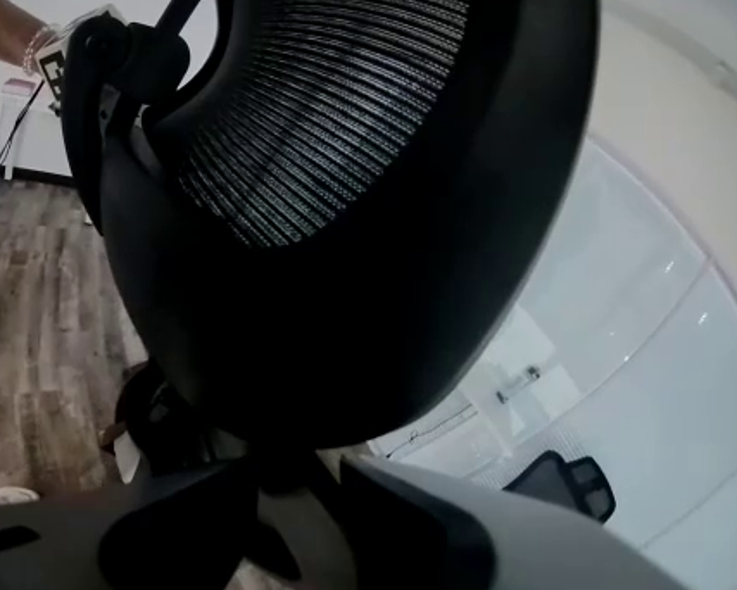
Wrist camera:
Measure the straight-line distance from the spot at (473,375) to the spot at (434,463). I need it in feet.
1.8
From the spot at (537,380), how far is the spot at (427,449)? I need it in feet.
2.3
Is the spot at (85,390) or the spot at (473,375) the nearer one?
spot at (85,390)
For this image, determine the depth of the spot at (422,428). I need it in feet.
4.4
